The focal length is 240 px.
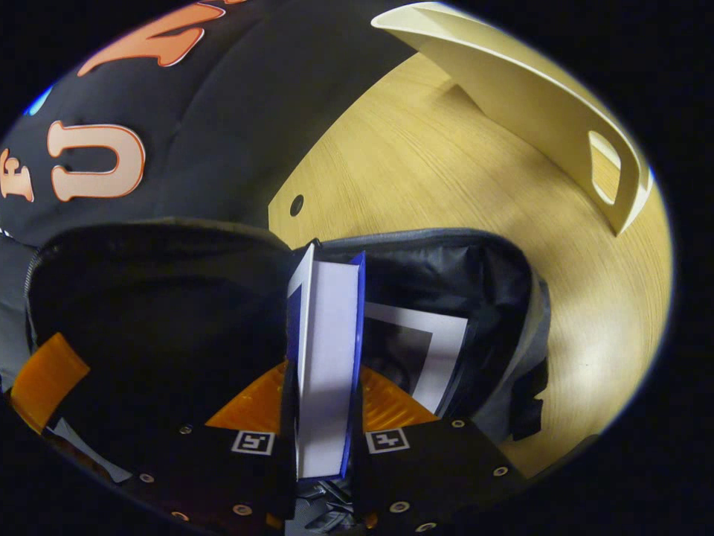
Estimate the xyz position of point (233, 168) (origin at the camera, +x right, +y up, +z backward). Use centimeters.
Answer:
(-28.9, 28.3, -48.1)

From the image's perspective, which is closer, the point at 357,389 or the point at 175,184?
the point at 357,389

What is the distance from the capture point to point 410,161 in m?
0.288

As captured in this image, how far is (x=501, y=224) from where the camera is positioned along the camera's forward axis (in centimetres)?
19.1

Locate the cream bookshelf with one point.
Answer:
(543, 119)

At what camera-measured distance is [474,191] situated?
0.216 m

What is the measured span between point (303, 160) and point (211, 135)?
243mm

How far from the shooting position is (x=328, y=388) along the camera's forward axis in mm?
107

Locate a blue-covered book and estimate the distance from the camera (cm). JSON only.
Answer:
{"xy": [328, 327], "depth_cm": 11.8}

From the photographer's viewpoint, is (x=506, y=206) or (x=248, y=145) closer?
(x=506, y=206)

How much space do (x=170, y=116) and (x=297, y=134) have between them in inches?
11.64

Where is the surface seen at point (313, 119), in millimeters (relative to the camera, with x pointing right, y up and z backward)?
(-80, 383, -438)

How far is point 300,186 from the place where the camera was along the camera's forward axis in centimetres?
52.4

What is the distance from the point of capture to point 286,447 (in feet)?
0.182

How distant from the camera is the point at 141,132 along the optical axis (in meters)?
0.257

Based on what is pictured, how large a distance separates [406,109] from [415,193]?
0.189m

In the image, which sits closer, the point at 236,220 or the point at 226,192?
the point at 226,192

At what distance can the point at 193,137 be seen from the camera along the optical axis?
34.8cm

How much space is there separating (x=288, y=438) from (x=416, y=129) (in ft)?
1.264
